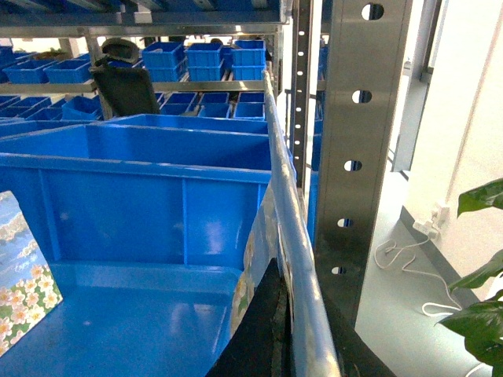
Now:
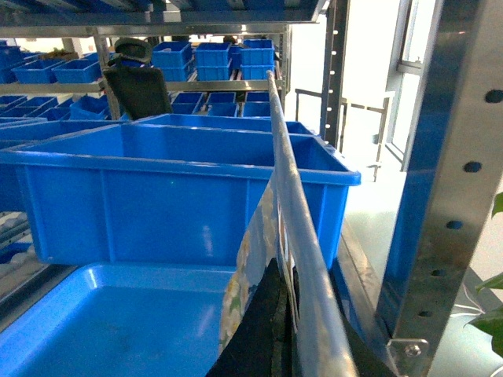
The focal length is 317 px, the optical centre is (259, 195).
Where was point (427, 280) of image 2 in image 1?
[329, 278]
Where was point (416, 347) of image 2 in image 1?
hidden
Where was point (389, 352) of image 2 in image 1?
hidden
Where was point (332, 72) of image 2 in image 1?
[299, 73]
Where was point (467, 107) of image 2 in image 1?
[337, 106]
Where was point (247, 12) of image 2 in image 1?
[217, 13]
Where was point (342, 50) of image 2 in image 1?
[307, 51]
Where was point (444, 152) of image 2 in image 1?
[325, 151]
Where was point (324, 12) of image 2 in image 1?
[290, 13]
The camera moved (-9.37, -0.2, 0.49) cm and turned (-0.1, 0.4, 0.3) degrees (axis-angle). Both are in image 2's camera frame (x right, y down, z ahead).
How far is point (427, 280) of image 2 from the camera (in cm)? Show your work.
Match in image 1: (329, 278)
Lens distortion: small
Corrected for the turn = (329, 278) rotated by (0.1, -0.4, -0.3) degrees = (327, 277)
Parallax in x = 327 - 427 = -100 px
Pixels from centre = 327 - 259 = 68 px
Depth = (focal length * move right - pixels from centre * move ahead) / parallax = (317 * (-9.37) - 68 * 0.49) / (-100) = (-2970.29 - 33.32) / (-100) = -3003.61 / (-100) = 30.0 cm
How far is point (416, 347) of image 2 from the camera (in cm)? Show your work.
Match in image 1: hidden, so can't triangulate
Estimated depth: about 34.0 cm
